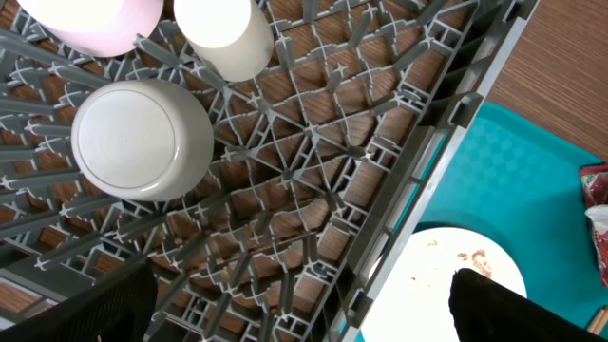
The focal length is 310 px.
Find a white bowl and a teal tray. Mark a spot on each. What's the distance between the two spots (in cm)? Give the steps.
White bowl: pixel (142, 129), depth ≈ 25.0 cm
Teal tray: pixel (507, 196), depth ≈ 35.2 cm
Offset across the image ≈ 37.0 cm
Depth offset = 35.2 − 25.0 = 10.2 cm
Total distance = √(offset across the image² + depth offset²) = √(37.0² + 10.2²) = 38.4 cm
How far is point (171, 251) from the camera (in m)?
0.34
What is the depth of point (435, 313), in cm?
35.5
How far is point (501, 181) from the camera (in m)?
0.35
